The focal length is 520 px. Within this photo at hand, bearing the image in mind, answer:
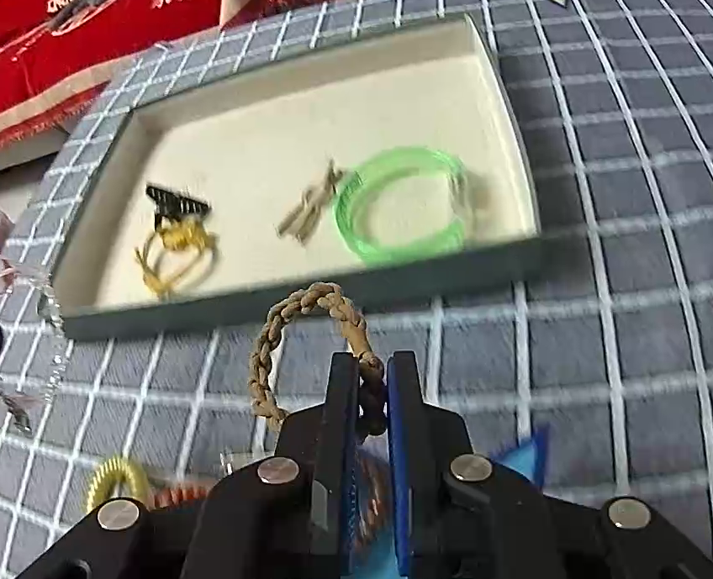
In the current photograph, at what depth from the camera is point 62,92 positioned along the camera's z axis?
46.40 inches

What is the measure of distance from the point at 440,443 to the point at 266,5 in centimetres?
103.6

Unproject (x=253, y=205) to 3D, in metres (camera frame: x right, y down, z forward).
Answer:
(-0.065, -0.052, 0.320)

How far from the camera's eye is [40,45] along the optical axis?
1.175 meters

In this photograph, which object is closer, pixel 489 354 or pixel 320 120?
pixel 489 354

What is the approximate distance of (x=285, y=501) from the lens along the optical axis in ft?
0.239

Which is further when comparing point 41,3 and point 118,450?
point 41,3

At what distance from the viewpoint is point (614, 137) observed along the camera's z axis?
26.8 centimetres

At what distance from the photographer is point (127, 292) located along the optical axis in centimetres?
31.6

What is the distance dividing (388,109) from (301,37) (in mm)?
172

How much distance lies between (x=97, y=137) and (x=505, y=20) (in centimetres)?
40.2

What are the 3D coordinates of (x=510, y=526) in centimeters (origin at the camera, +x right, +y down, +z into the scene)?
(2.1, 3.3, 6.4)

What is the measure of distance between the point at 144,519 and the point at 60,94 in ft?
4.855

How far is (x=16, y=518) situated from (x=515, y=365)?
0.296 metres

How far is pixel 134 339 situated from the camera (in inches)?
11.48

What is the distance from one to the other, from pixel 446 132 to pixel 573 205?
9.8 cm

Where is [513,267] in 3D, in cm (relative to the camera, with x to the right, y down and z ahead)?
(7.0, -0.9, 22.5)

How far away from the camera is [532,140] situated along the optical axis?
286mm

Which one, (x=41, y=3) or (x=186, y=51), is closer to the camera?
(x=186, y=51)

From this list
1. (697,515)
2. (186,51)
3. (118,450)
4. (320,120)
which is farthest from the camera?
(186,51)

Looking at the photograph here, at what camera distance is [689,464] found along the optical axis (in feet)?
0.547

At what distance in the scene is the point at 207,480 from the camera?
0.228m

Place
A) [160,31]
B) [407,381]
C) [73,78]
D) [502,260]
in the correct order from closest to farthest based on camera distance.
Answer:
[407,381]
[502,260]
[160,31]
[73,78]
